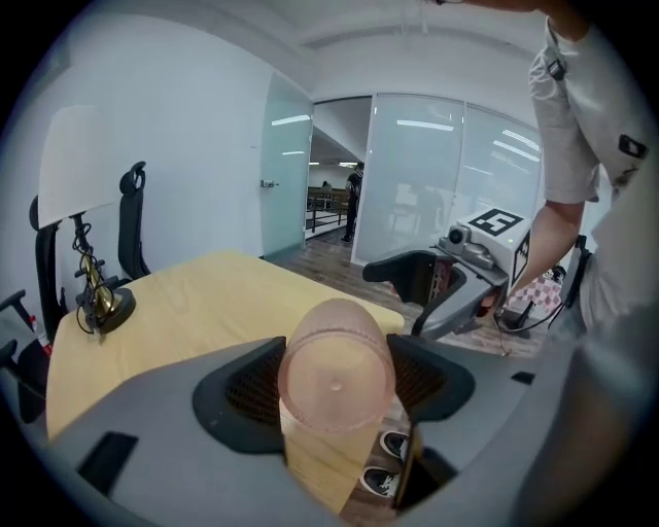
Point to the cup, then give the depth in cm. (337, 360), 8cm
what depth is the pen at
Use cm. not in the image
